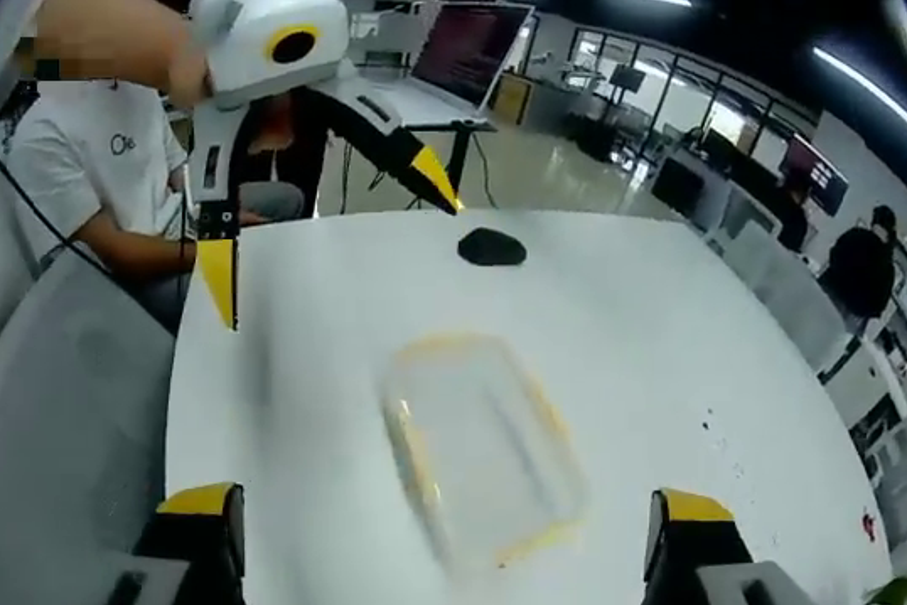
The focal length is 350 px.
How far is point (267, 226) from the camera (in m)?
0.49
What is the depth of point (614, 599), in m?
0.21
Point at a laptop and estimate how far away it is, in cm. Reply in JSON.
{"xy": [456, 74], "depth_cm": 58.7}
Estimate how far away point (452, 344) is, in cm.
38.6
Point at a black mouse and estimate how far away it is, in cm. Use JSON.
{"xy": [484, 246], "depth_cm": 49.7}
